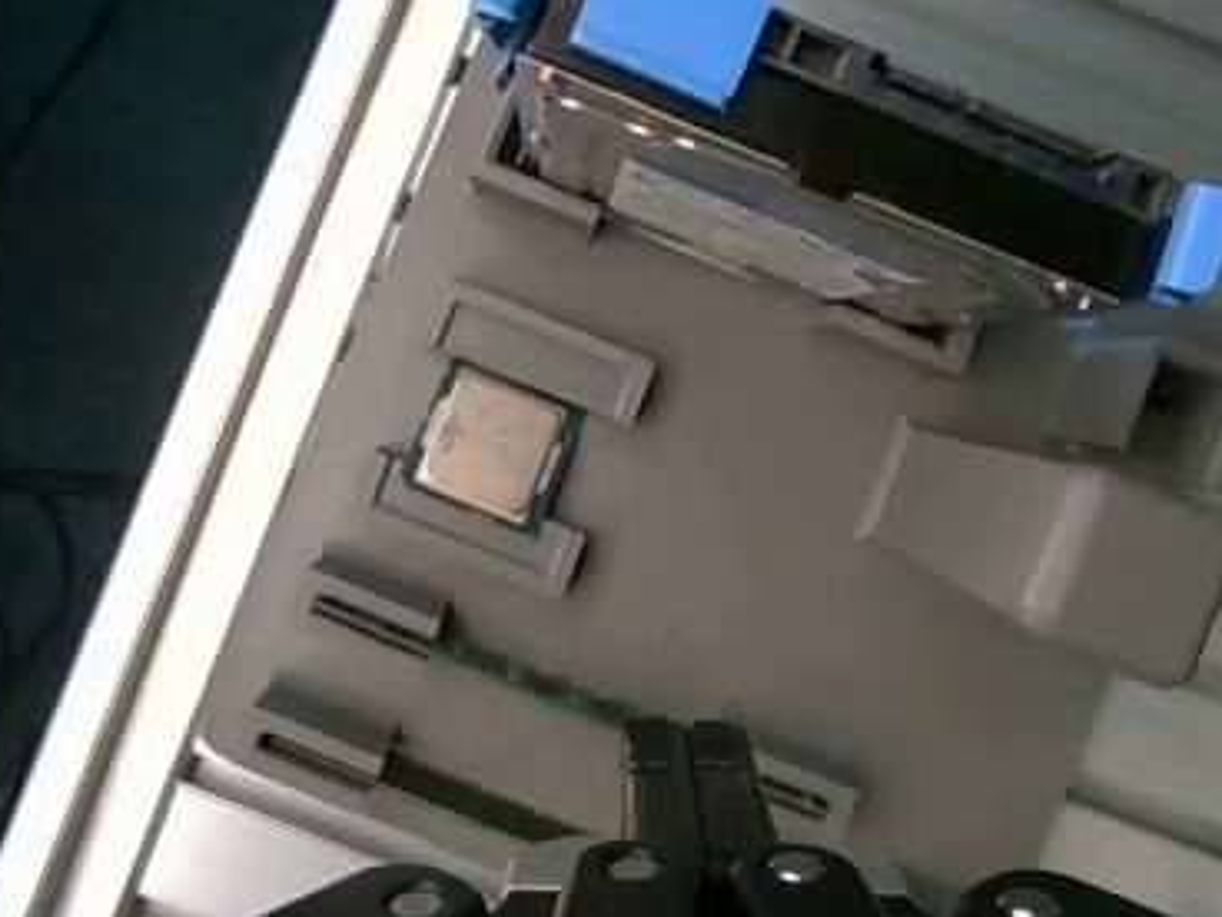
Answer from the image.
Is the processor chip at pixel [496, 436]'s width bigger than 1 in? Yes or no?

Yes.

